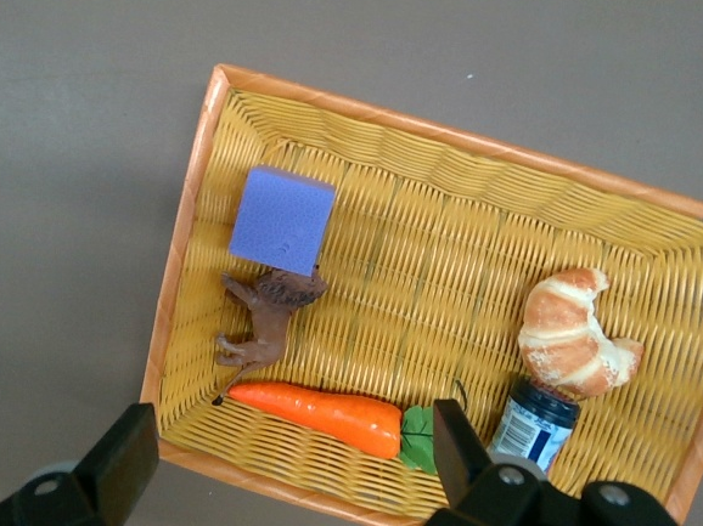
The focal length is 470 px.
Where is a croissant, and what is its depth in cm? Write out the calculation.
Location: (566, 350)
Edge pixels: (544, 279), (603, 392)
Size in pixels = sqrt((603 - 544)^2 + (392 - 279)^2) = 127 px
True size ≈ 9.0 cm
Distance from the camera = focal length * true size / size in pixels = 470 * 9.0 / 127 = 33.3 cm
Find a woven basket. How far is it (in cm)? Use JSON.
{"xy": [450, 219], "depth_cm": 37.4}
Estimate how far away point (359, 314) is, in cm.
38.4
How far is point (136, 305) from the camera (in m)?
0.397
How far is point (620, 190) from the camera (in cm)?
30.4
